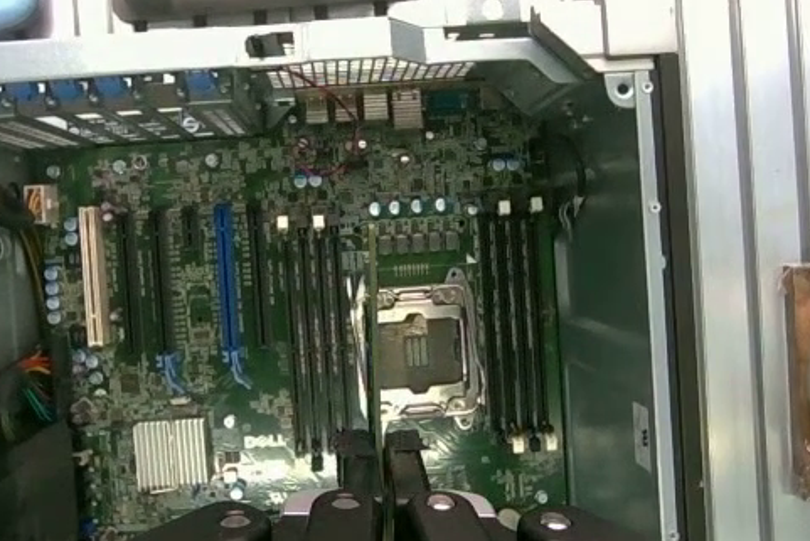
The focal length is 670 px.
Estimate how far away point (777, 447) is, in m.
0.454
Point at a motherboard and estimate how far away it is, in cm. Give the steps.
Location: (263, 295)
Opposite edges: (54, 336), (554, 292)
Apparent size = sqrt((554 - 54)**2 + (336 - 292)**2) = 502 px
True size ~ 31.8 cm
Depth = focal length * true size / apparent size = 670 * 31.8 / 502 = 42.4 cm
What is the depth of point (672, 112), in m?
0.275
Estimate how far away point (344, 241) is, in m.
0.422
